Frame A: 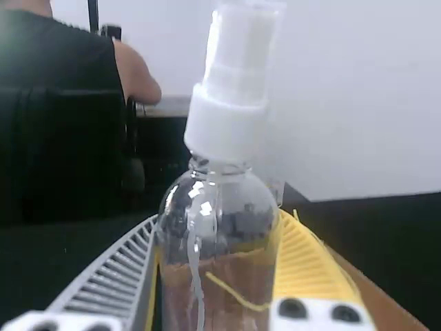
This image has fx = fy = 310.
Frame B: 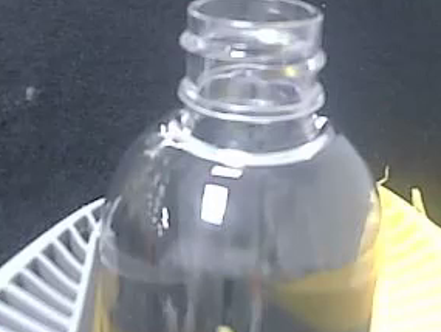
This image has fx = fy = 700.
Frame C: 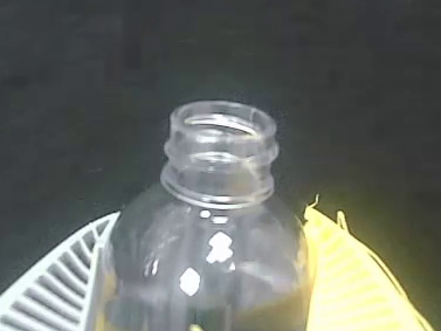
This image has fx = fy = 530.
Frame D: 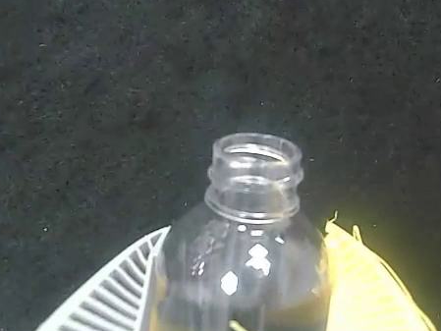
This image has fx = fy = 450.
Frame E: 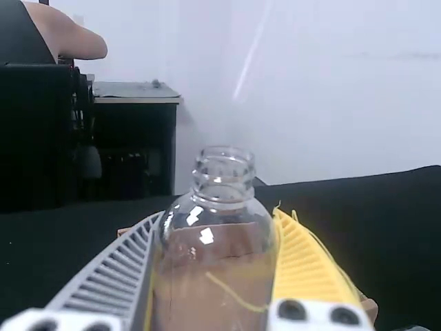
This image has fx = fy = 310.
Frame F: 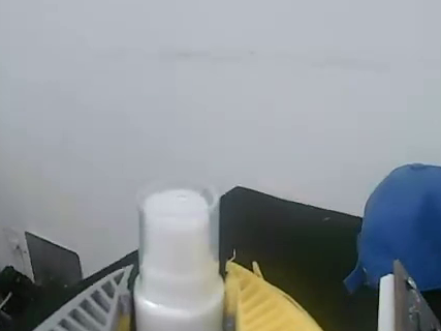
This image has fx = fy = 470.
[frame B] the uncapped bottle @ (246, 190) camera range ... 0.10 m.
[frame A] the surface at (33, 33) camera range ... 0.62 m.
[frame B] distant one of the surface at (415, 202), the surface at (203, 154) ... The surface at (415, 202).
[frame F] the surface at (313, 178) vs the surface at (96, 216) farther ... The surface at (96, 216).
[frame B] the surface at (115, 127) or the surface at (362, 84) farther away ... The surface at (362, 84).
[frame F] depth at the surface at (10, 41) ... 1.20 m.
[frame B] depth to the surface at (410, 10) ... 0.41 m.
